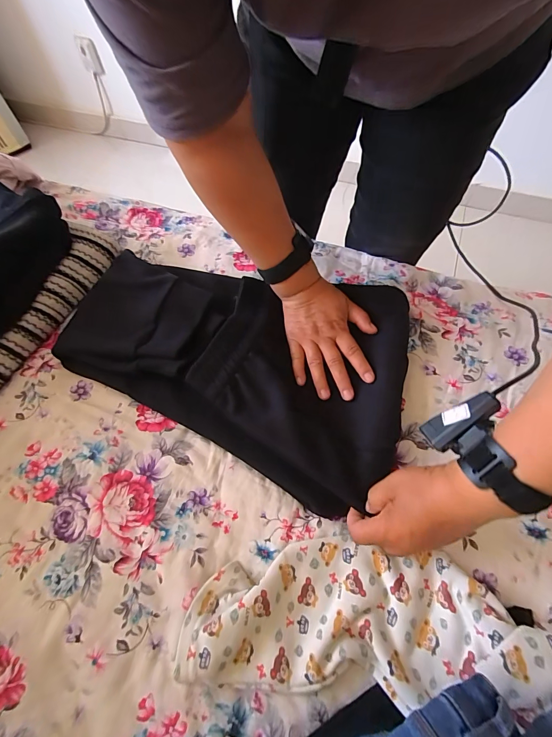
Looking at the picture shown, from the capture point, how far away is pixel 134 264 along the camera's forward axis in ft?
1.626

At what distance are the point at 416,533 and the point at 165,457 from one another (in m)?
0.282

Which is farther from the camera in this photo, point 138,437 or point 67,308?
point 67,308

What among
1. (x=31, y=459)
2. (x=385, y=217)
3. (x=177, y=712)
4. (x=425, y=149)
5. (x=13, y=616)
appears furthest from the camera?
(x=385, y=217)

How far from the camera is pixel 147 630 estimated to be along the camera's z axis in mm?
334

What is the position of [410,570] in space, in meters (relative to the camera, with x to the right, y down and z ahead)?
(0.139, 0.207, 0.348)

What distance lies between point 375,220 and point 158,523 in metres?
0.521

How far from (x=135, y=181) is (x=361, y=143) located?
2023 millimetres

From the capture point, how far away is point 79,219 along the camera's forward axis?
636mm

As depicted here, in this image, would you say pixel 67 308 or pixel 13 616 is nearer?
pixel 13 616

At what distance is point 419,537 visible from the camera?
11.89 inches

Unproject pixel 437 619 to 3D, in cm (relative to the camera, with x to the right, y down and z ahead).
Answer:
(15.6, 24.2, 32.6)

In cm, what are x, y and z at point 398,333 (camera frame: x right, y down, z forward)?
(16.4, -4.7, 45.5)

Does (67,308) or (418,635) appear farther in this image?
(67,308)

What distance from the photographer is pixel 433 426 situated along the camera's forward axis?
0.324 m

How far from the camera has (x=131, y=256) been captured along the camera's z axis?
50.2 centimetres

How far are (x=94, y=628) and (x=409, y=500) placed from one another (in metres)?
0.328

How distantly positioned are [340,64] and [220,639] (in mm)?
562

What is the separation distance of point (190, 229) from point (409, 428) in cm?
49.8

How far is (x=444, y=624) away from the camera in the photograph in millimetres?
322

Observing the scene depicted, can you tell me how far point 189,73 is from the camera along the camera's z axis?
0.241m

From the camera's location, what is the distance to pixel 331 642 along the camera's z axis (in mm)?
315

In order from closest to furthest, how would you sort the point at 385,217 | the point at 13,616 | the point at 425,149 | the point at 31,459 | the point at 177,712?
the point at 177,712
the point at 13,616
the point at 31,459
the point at 425,149
the point at 385,217
